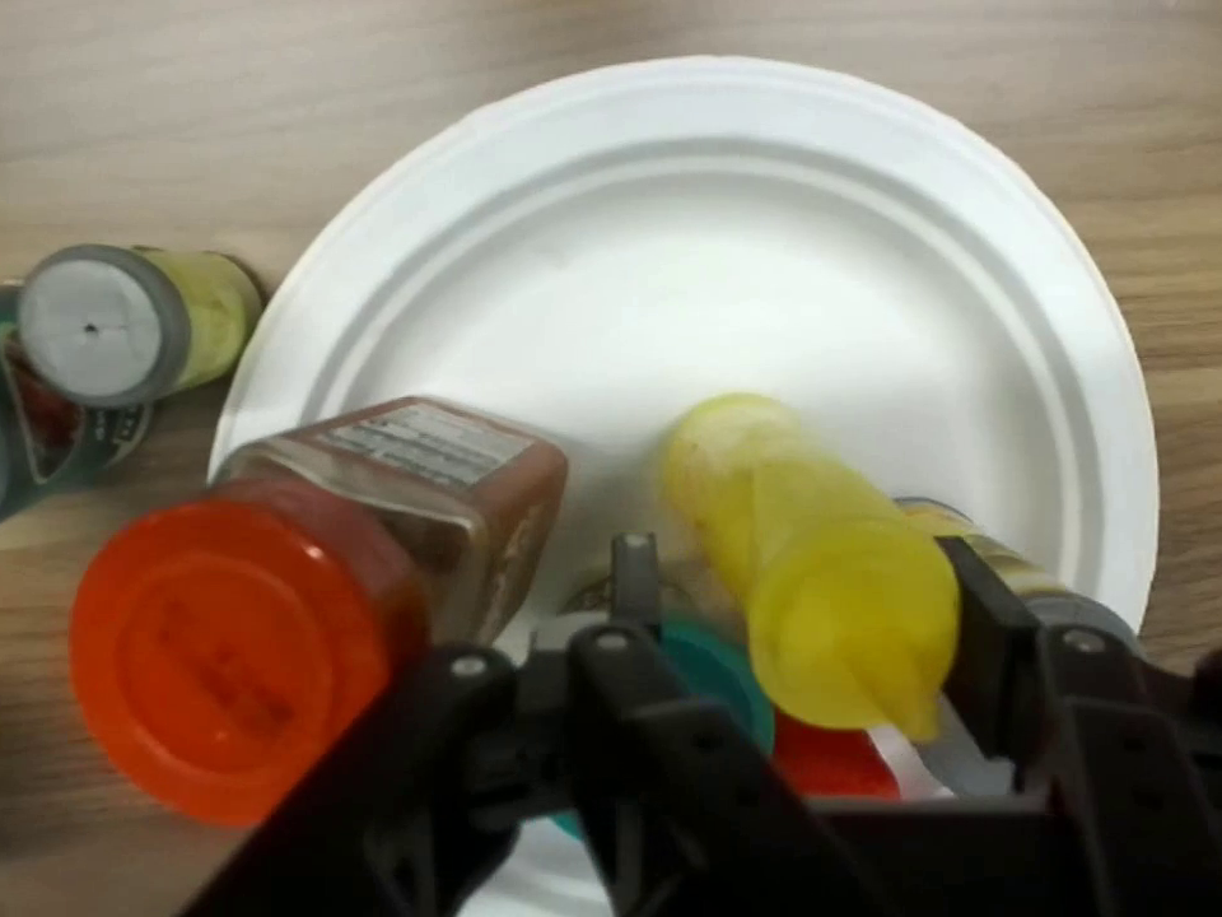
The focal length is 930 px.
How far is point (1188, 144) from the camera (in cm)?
21.7
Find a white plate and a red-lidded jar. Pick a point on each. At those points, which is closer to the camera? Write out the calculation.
White plate: pixel (694, 227), depth ≈ 20.9 cm
Red-lidded jar: pixel (246, 628), depth ≈ 11.1 cm
Compare the depths: 11.1 < 20.9
Closer: red-lidded jar
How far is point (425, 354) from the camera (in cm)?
21.1
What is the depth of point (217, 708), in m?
0.114
